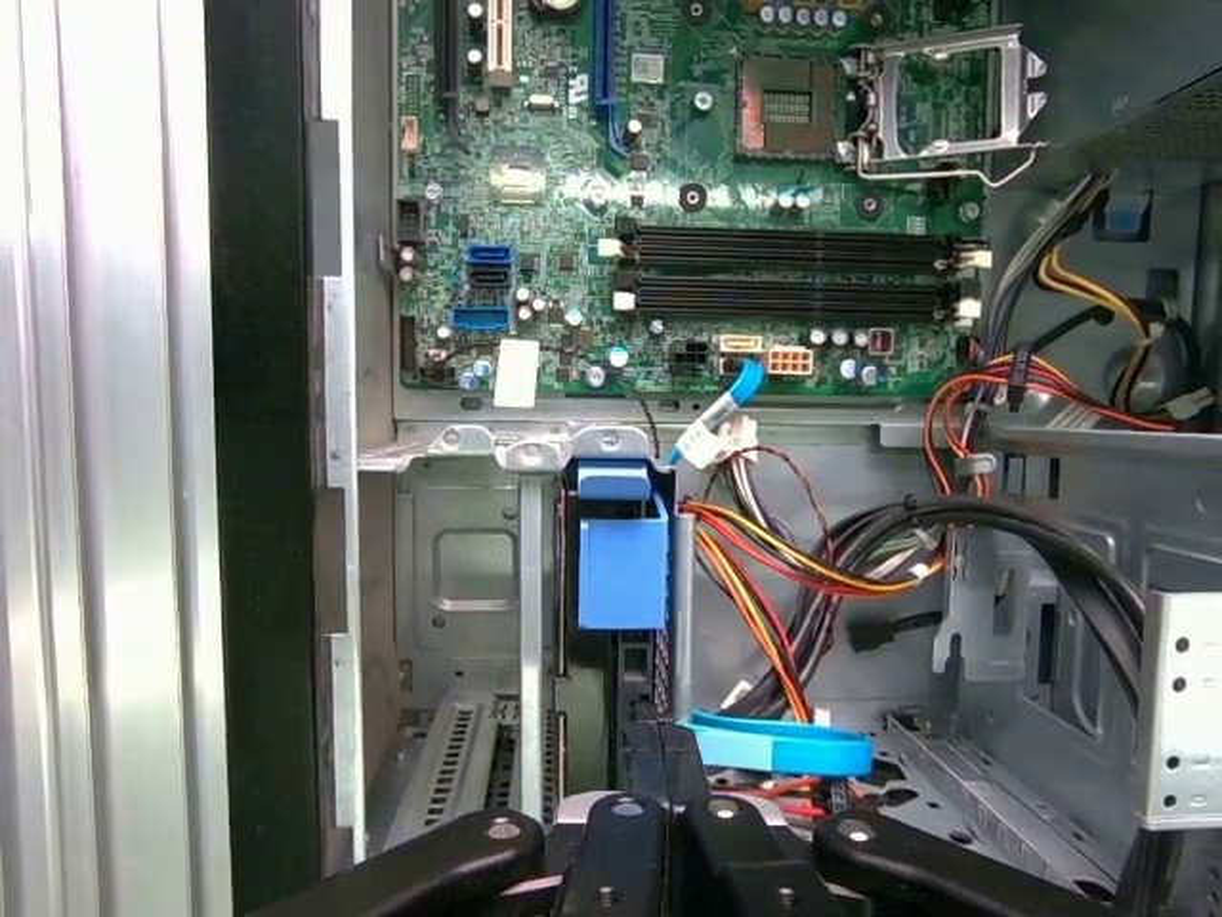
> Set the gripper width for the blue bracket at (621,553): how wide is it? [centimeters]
Approx. 2.1 centimeters.
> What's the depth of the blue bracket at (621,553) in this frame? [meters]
Approx. 0.177 meters.
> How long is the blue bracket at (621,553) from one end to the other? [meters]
Approx. 0.039 meters.
